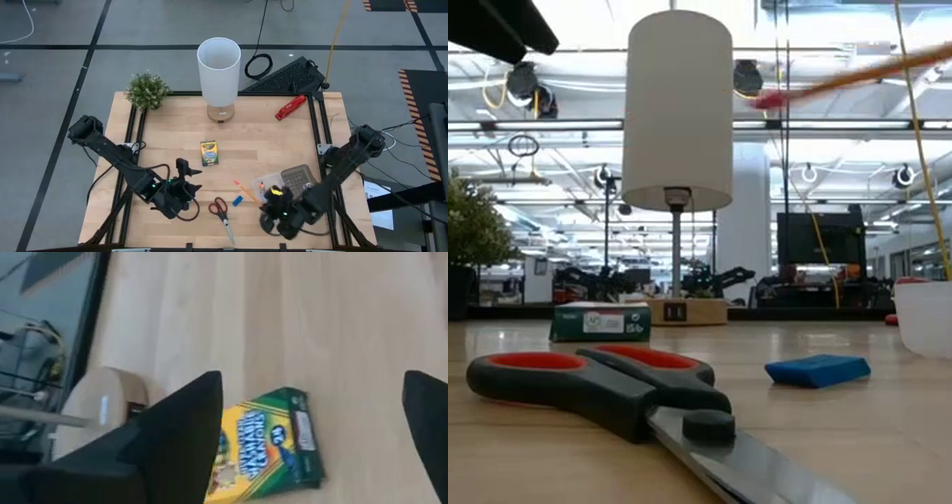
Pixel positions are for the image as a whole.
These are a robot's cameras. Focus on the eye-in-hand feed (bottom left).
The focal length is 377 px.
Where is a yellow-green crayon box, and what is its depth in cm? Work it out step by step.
Pixel: (259, 448)
Edges: (244, 402), (265, 496)
Apparent size = sqrt((265 - 244)^2 + (496 - 402)^2) = 96 px
Actual size: about 7.4 cm
Depth = focal length * actual size / apparent size = 377 * 7.4 / 96 = 29.1 cm
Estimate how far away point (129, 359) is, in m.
0.488
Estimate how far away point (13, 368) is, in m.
2.752
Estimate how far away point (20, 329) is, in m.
2.818
